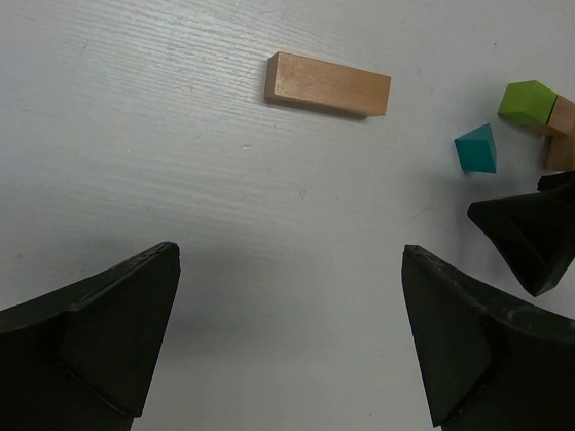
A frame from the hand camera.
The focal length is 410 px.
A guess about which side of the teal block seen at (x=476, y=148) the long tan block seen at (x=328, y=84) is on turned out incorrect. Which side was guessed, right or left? right
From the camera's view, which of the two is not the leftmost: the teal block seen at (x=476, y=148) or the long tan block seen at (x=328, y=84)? the teal block
